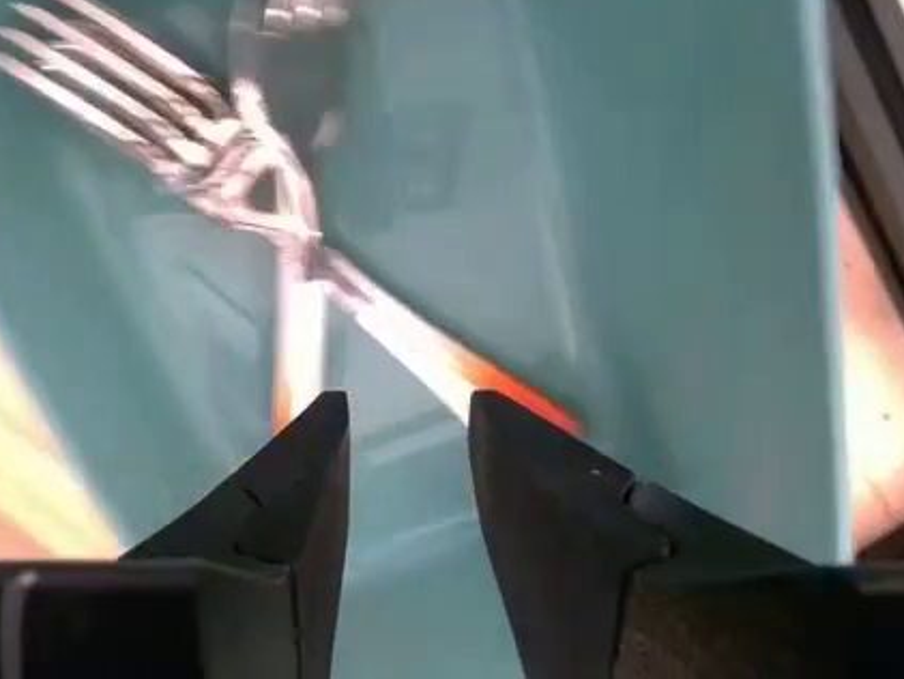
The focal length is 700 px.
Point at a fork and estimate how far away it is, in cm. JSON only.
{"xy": [84, 59], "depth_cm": 16.1}
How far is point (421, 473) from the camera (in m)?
0.211
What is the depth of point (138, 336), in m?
0.188
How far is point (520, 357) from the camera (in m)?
0.199
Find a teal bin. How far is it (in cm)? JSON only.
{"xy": [576, 177], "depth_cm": 17.9}
